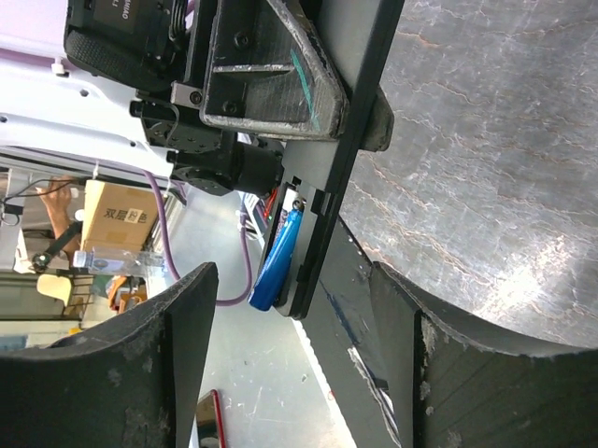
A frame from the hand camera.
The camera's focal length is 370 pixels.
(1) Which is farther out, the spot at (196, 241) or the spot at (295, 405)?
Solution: spot at (196, 241)
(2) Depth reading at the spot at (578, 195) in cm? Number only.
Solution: 22.2
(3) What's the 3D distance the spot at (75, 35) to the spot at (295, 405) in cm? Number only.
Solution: 38.4
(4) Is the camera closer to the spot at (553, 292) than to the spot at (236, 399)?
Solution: yes
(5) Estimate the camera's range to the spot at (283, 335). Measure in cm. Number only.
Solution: 43.7
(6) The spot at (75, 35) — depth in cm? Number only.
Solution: 20.4
